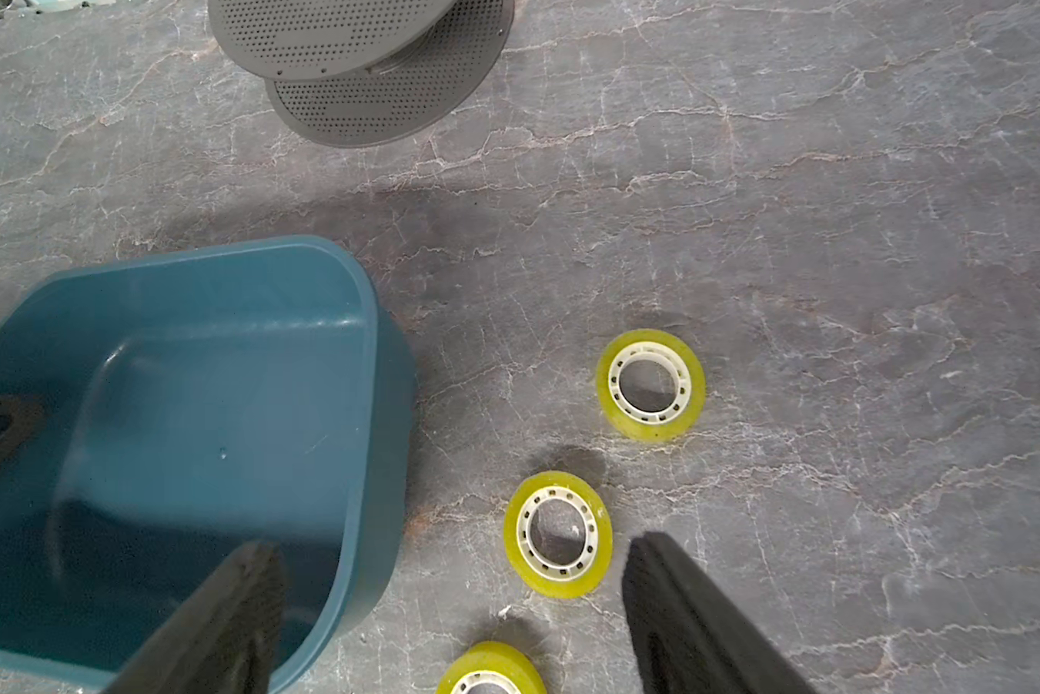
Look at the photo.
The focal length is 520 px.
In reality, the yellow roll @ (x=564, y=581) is 4.7 centimetres wide.
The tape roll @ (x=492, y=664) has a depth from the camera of 21.9 centimetres.
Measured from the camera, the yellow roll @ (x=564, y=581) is 22.3 centimetres away.
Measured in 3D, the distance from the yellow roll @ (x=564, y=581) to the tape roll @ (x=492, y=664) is 4.4 centimetres.
